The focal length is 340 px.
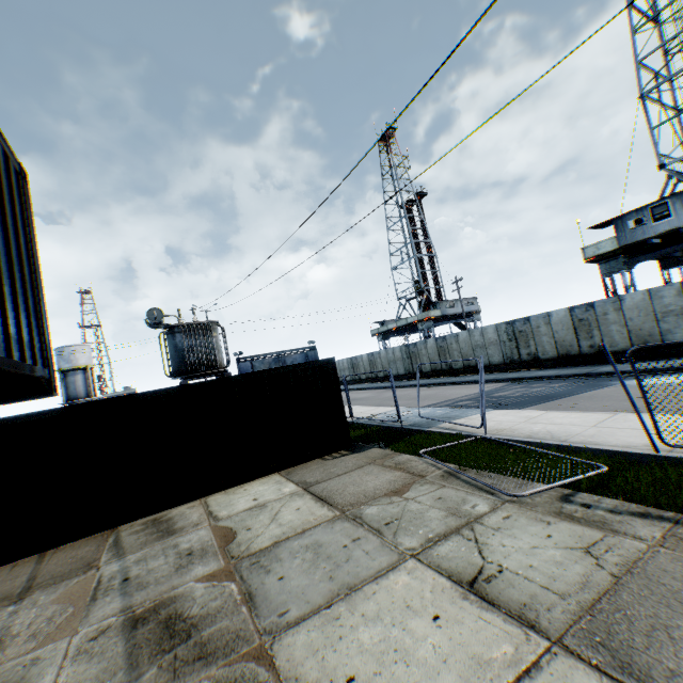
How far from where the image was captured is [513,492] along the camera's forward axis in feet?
19.1

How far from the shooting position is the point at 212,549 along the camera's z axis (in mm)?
5941

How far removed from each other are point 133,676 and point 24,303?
13.3ft

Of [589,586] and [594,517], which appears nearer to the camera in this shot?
[589,586]

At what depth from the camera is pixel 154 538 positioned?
691 centimetres

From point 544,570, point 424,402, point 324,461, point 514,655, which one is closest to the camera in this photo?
point 514,655

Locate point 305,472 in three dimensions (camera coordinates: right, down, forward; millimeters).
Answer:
(-984, 3598, 9398)

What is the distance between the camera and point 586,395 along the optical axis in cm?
1277

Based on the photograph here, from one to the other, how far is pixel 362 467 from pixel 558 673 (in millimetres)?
6259

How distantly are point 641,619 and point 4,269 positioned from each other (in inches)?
263

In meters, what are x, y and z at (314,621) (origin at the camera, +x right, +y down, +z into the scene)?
(-0.30, 3.07, 3.75)

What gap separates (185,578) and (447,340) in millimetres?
25790

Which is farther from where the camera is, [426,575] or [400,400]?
[400,400]

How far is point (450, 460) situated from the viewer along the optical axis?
8062 mm

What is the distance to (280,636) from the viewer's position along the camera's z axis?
11.9ft

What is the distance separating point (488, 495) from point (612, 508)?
5.60 feet

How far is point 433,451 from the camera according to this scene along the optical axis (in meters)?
9.29

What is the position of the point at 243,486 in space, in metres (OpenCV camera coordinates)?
(-2.65, 3.92, 9.26)

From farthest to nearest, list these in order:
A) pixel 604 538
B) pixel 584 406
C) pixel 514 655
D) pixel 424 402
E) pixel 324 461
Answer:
pixel 424 402 > pixel 584 406 > pixel 324 461 > pixel 604 538 > pixel 514 655

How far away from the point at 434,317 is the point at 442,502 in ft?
123

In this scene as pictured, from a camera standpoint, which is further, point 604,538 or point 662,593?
point 604,538

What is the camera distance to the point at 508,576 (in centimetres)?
384

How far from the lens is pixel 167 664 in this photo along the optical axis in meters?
3.56
